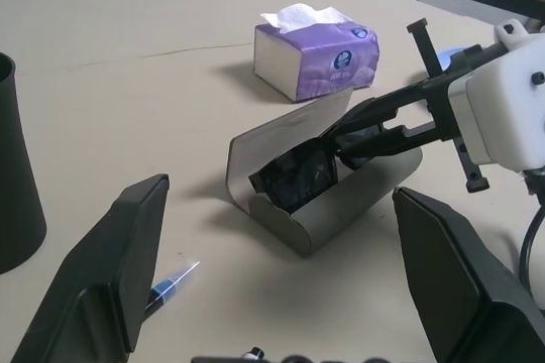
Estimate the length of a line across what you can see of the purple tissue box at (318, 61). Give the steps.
Real size ≈ 14.8 cm
Opposite edges: (254, 63), (377, 60)
Size in the image = sqrt((377 - 254)^2 + (63 - 60)^2) = 123 px
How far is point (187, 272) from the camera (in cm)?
26.0
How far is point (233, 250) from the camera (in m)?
0.278
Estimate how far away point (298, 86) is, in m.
0.437
